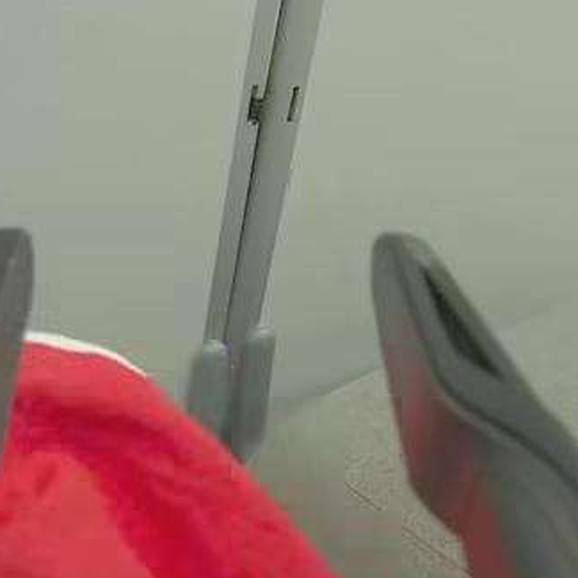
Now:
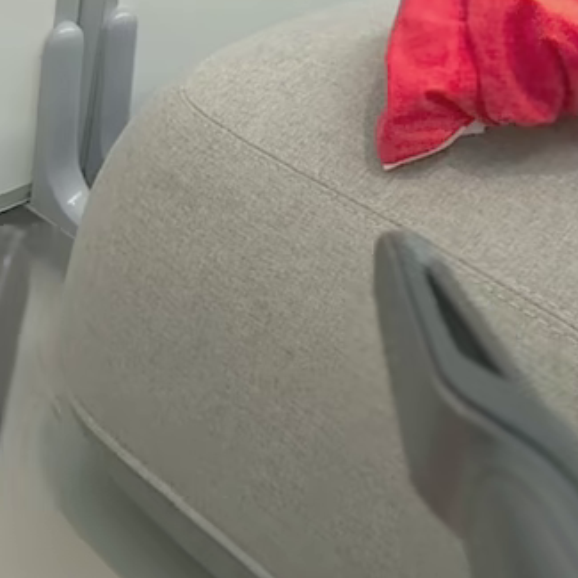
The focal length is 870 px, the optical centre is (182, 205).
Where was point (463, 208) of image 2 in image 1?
hidden
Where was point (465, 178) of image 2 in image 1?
hidden
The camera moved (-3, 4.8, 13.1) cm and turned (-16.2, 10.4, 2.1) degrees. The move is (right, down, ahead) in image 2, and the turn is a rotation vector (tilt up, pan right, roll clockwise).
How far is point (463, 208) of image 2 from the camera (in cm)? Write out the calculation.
In image 1: hidden, so can't triangulate
Depth ≈ 39.9 cm
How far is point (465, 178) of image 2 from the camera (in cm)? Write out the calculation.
In image 1: hidden, so can't triangulate
Depth ≈ 41.1 cm
